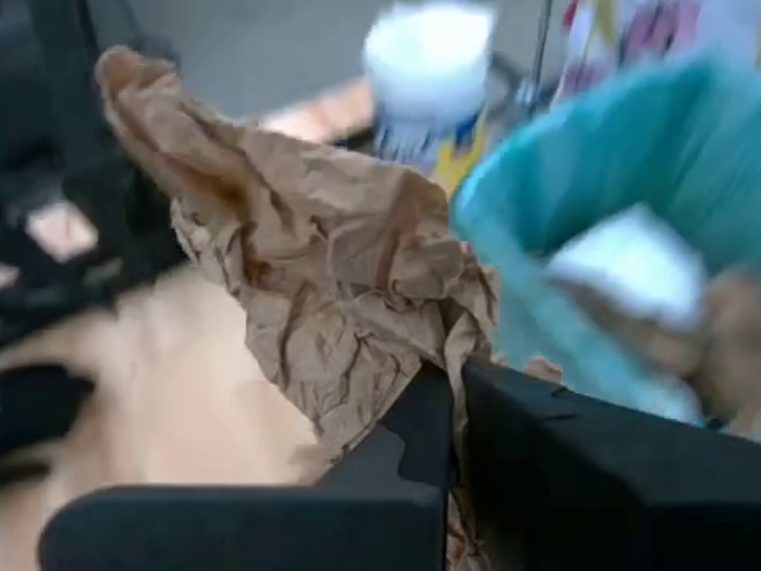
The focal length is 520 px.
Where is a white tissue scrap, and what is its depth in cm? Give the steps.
Pixel: (628, 259)
Endpoints: (581, 233), (703, 291)
Size in pixels = √((703 - 581)² + (291 - 233)²) = 135 px
Actual size ≈ 7.5 cm
Depth = focal length × actual size / size in pixels = 520 × 7.5 / 135 = 28.9 cm
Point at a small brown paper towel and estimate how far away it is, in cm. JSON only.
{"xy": [311, 222], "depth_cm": 12.1}
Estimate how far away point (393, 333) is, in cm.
11.7
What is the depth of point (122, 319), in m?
0.549
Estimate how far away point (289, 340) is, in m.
0.132
